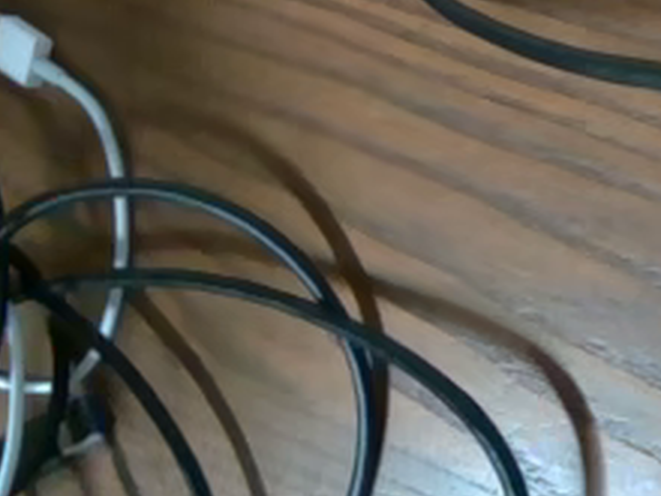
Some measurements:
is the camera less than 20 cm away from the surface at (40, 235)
no
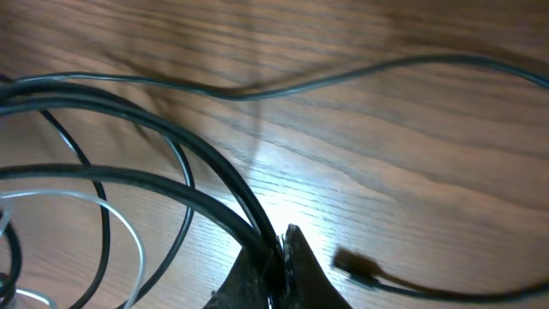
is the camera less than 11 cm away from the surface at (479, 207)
no
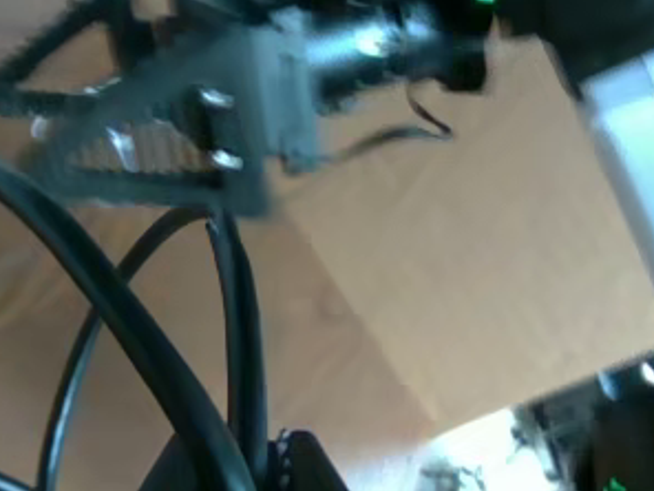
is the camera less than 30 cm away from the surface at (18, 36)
no
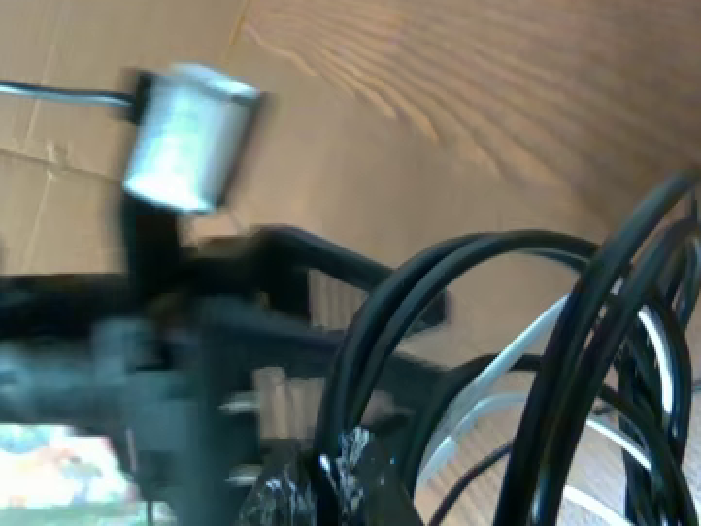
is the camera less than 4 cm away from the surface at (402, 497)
no
